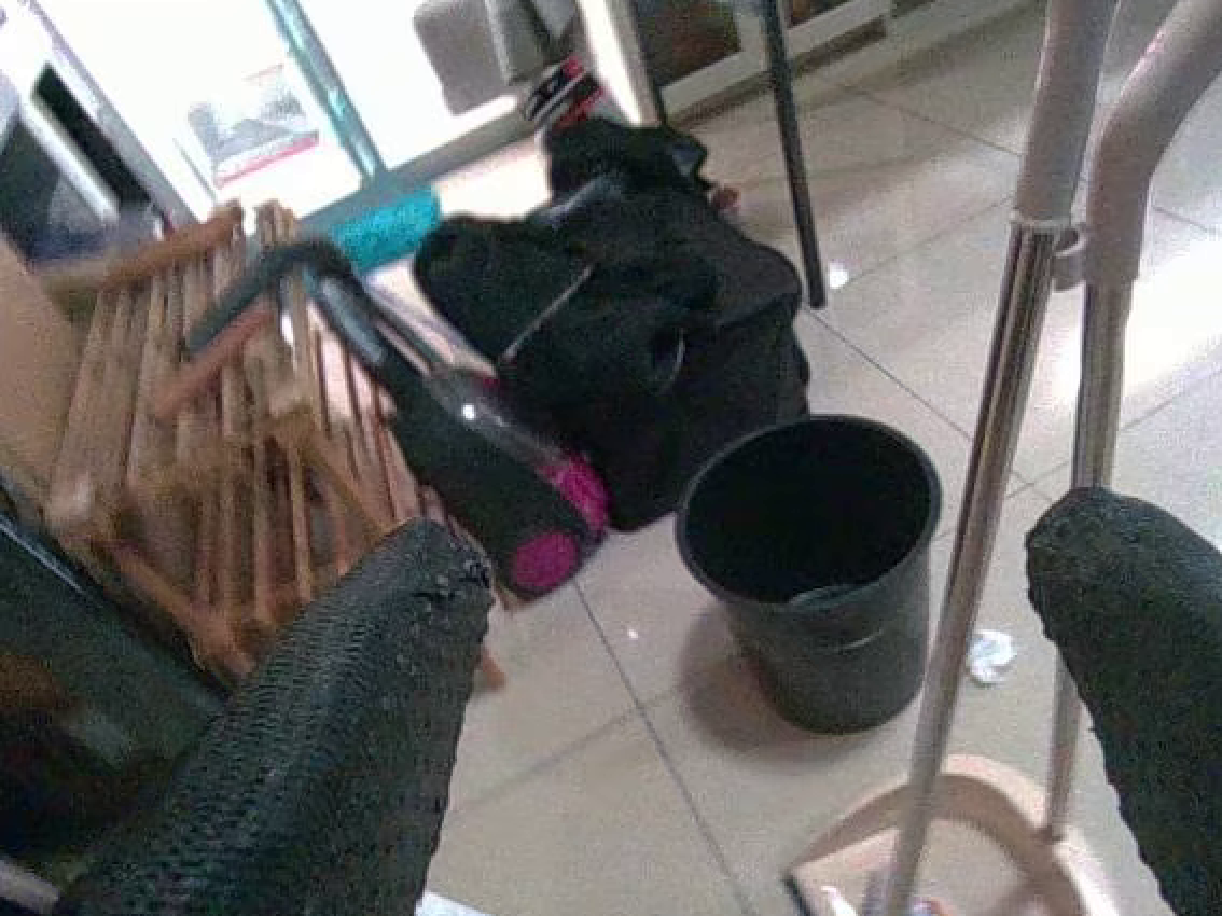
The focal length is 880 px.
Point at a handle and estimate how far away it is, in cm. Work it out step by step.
Position in the image: (1080, 16)
Endpoints: (1034, 98), (1094, 107)
Size in pixels = √((1094 − 1034)² + (107 − 98)²) = 61 px
Real size ≈ 2.0 cm
Distance = focal length × real size ÷ size in pixels = 880 × 2.0 ÷ 61 = 28.9 cm
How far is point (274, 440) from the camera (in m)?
0.822
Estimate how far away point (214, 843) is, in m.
0.058
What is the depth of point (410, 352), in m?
1.090
